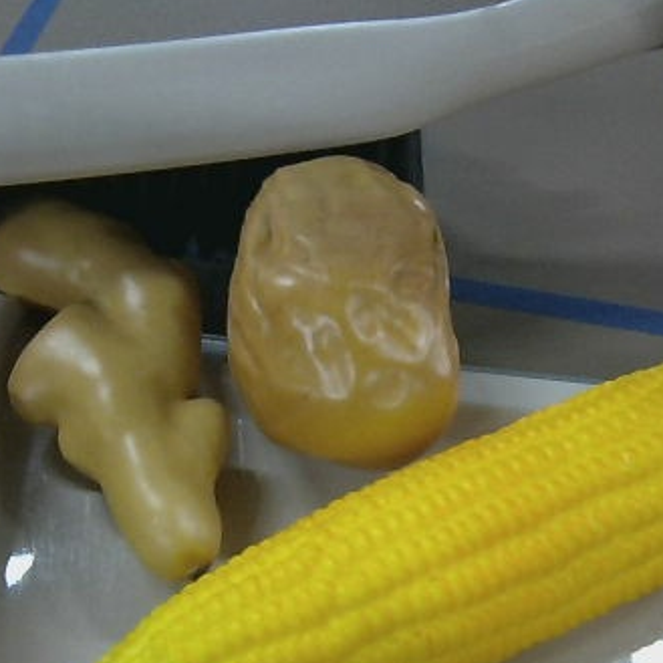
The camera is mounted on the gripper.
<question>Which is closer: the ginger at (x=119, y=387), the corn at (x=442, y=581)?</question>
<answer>The corn</answer>
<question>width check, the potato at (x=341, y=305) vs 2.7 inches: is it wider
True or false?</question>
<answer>False</answer>
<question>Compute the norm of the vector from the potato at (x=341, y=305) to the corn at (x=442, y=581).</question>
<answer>2.5 inches</answer>
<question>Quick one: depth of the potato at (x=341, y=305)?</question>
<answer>8.0 inches</answer>
